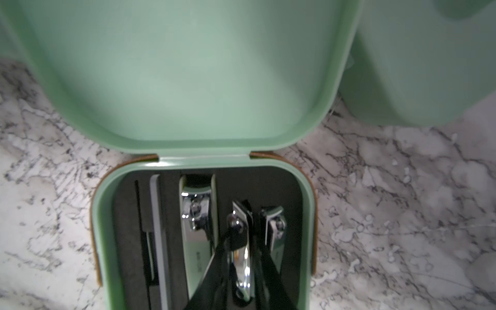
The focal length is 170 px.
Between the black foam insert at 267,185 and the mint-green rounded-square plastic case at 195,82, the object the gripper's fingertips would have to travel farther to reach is the mint-green rounded-square plastic case.
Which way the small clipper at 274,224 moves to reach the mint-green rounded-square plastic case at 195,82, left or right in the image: left.
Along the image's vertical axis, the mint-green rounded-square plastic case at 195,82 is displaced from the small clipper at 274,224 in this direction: up.
